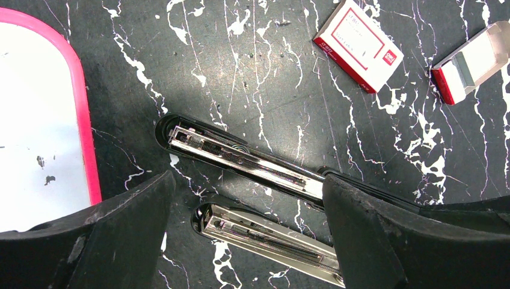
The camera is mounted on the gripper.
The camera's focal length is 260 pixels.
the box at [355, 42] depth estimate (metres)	0.202
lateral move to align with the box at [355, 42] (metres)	right by 0.084
